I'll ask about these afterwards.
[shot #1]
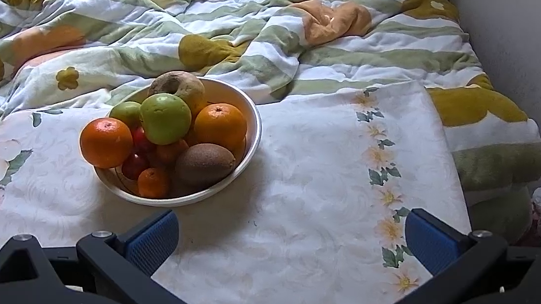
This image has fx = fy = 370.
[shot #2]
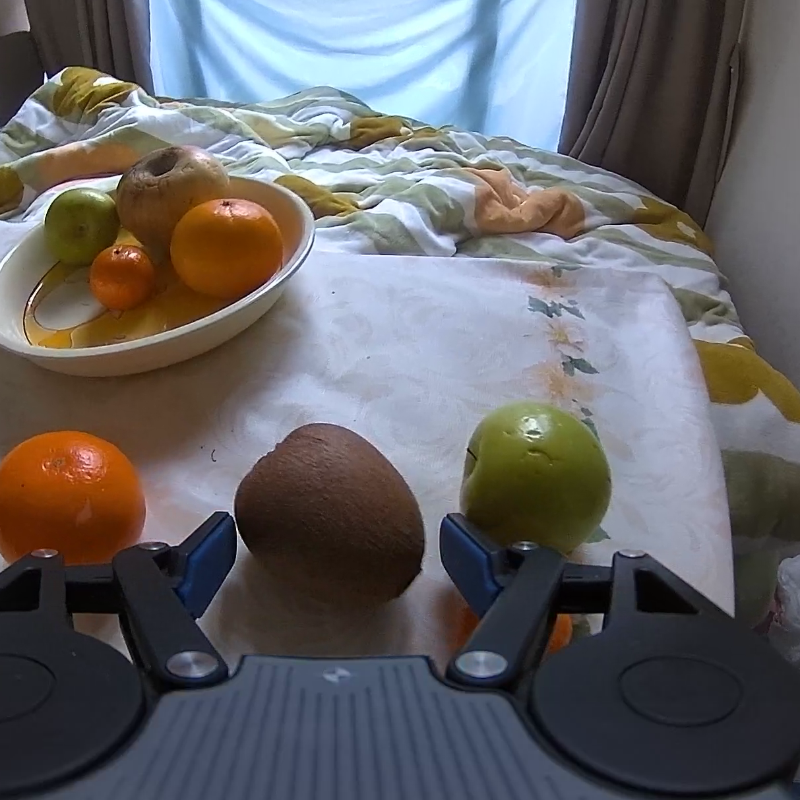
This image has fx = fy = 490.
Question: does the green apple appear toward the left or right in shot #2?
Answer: Right

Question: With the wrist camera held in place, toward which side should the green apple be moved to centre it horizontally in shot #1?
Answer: Right

